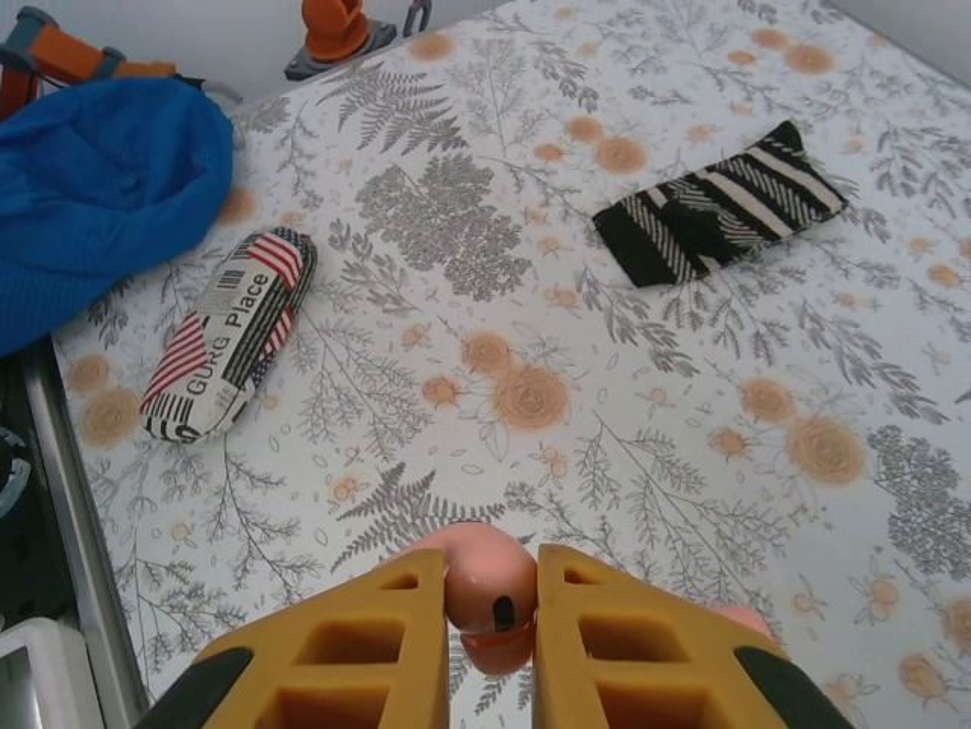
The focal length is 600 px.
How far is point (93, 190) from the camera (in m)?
0.464
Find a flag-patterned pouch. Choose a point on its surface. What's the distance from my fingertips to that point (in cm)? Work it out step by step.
Where the fingertips would meet: at (490, 581), depth ≈ 9.4 cm
Flag-patterned pouch: at (226, 334), depth ≈ 36.3 cm
Ahead = object depth − fingertip depth = 36.3 − 9.4 = 26.9 cm
Right of the fingertips ≈ -15.9 cm
Down from the fingertips ≈ -5.1 cm
Straight-line distance = √(ahead² + right² + down²) = √(26.9² + (-15.9)² + (-5.1)²) = 31.7 cm
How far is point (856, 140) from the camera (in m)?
0.461
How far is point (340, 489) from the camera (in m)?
0.347
